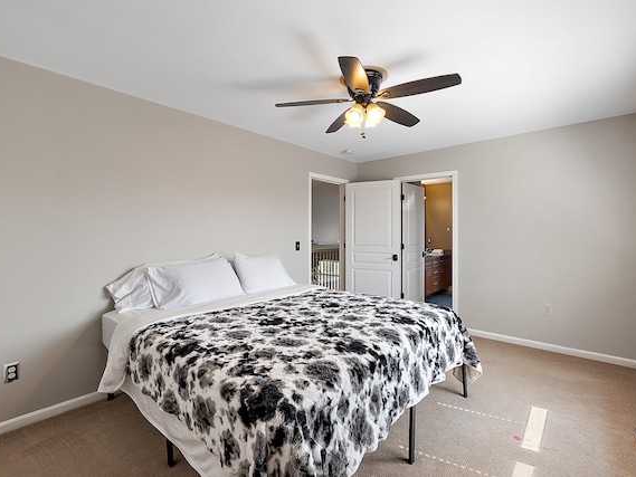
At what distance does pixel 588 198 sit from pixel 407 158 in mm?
2072

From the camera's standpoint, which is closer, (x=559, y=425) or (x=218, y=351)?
(x=218, y=351)

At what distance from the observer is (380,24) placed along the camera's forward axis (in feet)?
5.66

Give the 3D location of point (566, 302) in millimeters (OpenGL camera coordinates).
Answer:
(2623, -676, -3362)

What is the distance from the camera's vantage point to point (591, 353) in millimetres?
3235

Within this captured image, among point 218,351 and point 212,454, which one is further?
point 218,351

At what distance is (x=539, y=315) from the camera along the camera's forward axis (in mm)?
3514

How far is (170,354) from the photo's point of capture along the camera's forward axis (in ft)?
5.24

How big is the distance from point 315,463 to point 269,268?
2.23m

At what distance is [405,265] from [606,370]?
227 cm

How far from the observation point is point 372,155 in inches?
182

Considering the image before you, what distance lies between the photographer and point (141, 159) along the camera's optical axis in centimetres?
262

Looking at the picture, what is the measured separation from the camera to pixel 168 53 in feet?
6.48

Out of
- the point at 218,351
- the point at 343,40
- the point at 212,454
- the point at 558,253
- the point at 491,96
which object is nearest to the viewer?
the point at 212,454

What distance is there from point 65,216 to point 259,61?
1.79 metres

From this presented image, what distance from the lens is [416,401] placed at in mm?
1797

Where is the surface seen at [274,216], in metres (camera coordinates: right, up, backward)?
(-0.54, 0.27, -3.77)

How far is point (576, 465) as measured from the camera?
179 cm

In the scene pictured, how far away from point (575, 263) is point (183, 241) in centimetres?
398

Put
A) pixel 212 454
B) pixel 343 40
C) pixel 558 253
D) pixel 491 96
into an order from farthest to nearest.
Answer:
pixel 558 253, pixel 491 96, pixel 343 40, pixel 212 454

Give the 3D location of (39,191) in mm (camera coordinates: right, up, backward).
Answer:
(-1944, 327, -2120)

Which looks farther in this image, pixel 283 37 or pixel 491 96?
pixel 491 96

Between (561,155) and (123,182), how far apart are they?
429 cm
